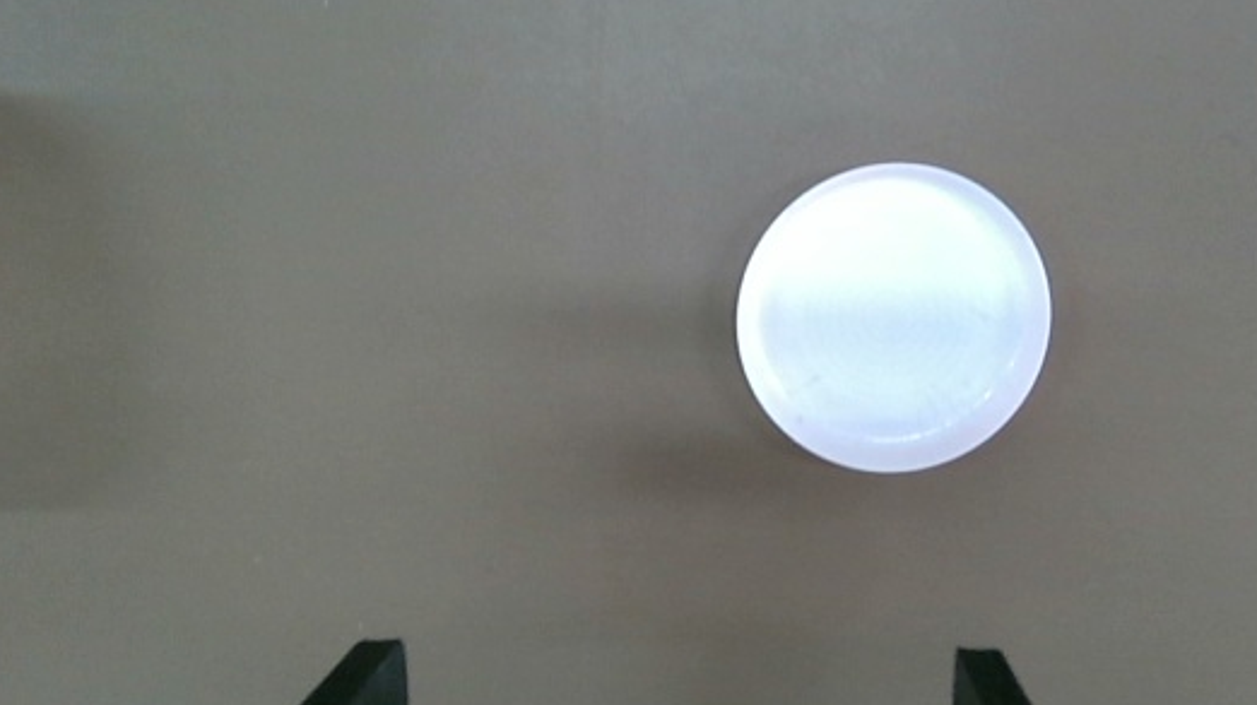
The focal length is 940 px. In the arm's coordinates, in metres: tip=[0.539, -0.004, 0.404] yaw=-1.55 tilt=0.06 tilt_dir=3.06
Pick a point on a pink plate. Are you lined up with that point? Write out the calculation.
Pink plate: at (894, 318)
Where the gripper would land: (729, 312)
Error right in the image ≈ 0.099 m
Error up in the image ≈ -0.004 m
Image right, in the arm's axes = (cos(yaw), sin(yaw)) = (cos(-1.55), sin(-1.55)) = (0.021, -1.000)
Image up, in the arm's axes = (-sin(yaw), cos(yaw)) = (1.000, 0.021)
Move = error right × image right + error up × image up = 0.099 × (0.021, -1.000) + (-0.004) × (1.000, 0.021) = (-0.002, -0.099) m
New position = tip + move = (0.539, -0.004) + (-0.002, -0.099) = (0.537, -0.103) m
Distance to move = √((-0.002)² + (-0.099)²) = 0.099 m
Lined up (within 0.02 m)? 0.099 ≥ 0.02, so no
